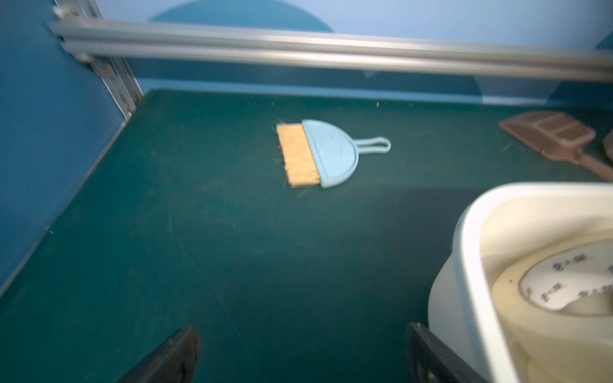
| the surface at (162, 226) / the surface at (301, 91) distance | 0.297 m |
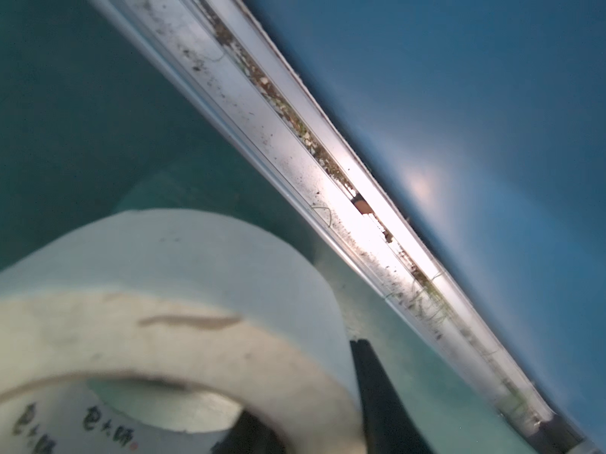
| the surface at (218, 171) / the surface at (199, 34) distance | 0.046 m |
